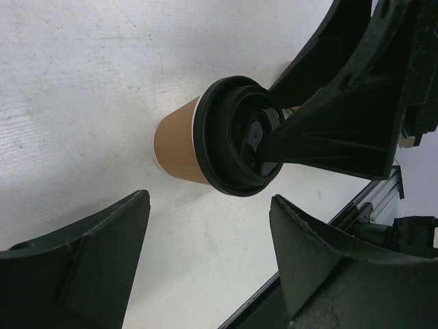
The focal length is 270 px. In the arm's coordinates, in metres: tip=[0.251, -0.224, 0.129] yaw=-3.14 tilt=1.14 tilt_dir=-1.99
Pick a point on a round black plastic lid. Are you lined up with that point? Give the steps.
Round black plastic lid: at (216, 141)
Going straight down, the gripper lands at: (126, 196)
Offset right in the image ≈ 0.016 m
Offset up in the image ≈ 0.037 m
Image right, in the arm's axes = (cos(yaw), sin(yaw)) = (cos(-3.14), sin(-3.14)) = (-1.000, -0.002)
Image up, in the arm's axes = (-sin(yaw), cos(yaw)) = (0.002, -1.000)
Move = offset right * image right + offset up * image up = 0.016 * (-1.000, -0.002) + 0.037 * (0.002, -1.000) = (-0.016, -0.037) m
Target = tip + move = (0.251, -0.224) + (-0.016, -0.037) = (0.235, -0.261) m
Length of the move = sqrt((-0.016)^2 + (-0.037)^2) = 0.040 m
Lined up (within 0.02 m)? 0.040 >= 0.02, so no
